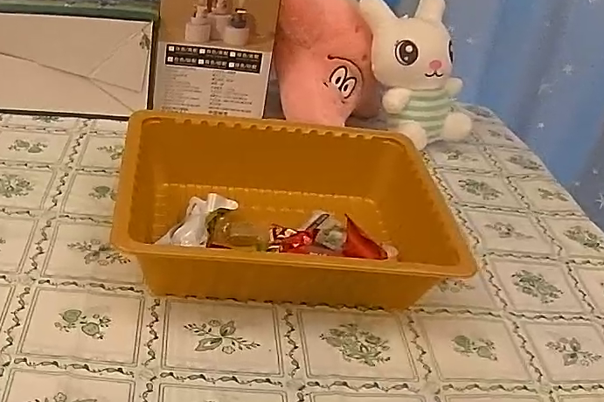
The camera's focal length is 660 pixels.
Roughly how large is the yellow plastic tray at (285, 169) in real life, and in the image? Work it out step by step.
Physical span ~ 27.4 cm
Edges: (118, 199), (456, 223)
Span in pixels = sqrt((456 - 118)**2 + (223 - 199)**2) = 339 px
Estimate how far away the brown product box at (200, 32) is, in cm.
75.3
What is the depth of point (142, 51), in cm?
69.7
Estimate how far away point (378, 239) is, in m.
0.599
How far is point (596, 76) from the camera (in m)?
0.921
